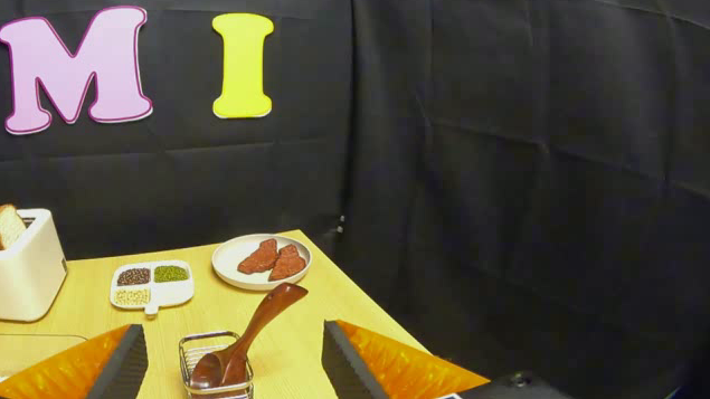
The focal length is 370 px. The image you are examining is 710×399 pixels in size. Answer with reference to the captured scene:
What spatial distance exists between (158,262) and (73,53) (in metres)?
0.568

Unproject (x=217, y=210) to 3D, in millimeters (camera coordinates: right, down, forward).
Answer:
(-355, 36, 887)

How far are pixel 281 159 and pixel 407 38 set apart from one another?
1.746 ft

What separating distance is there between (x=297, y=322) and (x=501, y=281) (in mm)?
570

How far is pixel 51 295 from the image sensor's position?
45.5 cm

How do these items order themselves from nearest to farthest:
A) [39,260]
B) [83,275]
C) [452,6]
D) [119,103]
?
1. [39,260]
2. [83,275]
3. [119,103]
4. [452,6]

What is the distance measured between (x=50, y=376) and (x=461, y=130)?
929 mm

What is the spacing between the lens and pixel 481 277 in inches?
35.34

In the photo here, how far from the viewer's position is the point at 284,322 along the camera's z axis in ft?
1.773

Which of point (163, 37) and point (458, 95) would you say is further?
point (458, 95)

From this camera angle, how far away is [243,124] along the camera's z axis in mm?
862

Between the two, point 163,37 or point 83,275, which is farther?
point 163,37

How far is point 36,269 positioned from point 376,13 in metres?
1.127

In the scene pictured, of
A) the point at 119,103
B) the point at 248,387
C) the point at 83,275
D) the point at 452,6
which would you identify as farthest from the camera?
the point at 452,6

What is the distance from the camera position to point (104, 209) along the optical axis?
2.270ft

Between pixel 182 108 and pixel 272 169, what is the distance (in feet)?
1.018

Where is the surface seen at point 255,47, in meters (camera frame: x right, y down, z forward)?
(-0.234, -0.444, 0.821)

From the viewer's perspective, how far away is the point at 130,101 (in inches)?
25.96

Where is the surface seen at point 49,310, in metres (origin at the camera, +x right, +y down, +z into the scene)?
(-0.510, 0.249, 0.436)

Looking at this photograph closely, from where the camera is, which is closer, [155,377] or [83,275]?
[155,377]

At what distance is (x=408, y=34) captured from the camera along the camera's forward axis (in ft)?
2.973

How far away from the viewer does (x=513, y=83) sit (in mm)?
761

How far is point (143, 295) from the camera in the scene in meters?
0.537
